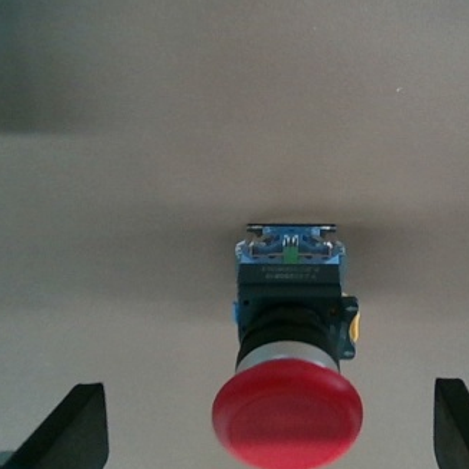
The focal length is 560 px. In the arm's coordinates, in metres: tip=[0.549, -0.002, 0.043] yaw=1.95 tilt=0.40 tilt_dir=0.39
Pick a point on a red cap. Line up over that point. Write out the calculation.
Red cap: pixel (286, 419)
Spot straight below the gripper: (273, 394)
Gap right in the picture ≈ 0.004 m
Gap up in the picture ≈ 0.005 m, ignoring height (the point only appears below the landing spot because of the viewpoint)
Picture right, in the arm's axes = (cos(yaw), sin(yaw)) = (cos(1.95), sin(1.95)) = (-0.370, 0.929)
Picture up, in the arm's axes = (-sin(yaw), cos(yaw)) = (-0.929, -0.370)
Move = gap right × picture right + gap up × picture up = 0.004 × (-0.370, 0.929) + 0.005 × (-0.929, -0.370) = (-0.006, 0.002) m
Target = tip + move = (0.549, -0.002) + (-0.006, 0.002) = (0.543, 0.000) m
Distance to move = √((-0.006)² + 0.002²) = 0.006 m
Already lined up (within 0.02 m)? 0.006 < 0.02, so yes
